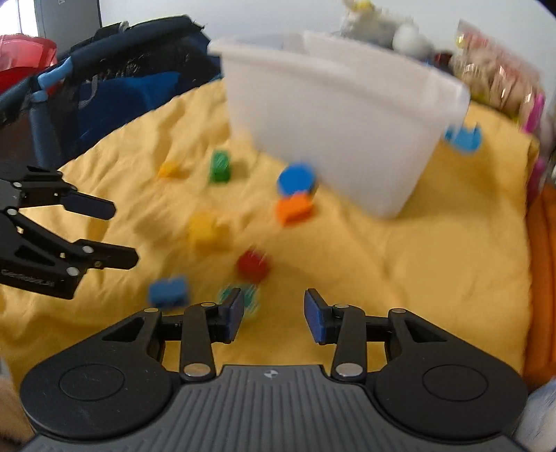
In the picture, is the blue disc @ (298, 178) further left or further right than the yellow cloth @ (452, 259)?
left
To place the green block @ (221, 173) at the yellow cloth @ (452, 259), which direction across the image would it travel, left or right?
right
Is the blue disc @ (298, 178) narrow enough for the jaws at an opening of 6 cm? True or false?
true
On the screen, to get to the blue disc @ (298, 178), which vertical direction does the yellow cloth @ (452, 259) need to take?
up
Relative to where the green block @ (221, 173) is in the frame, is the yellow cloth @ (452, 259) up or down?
down
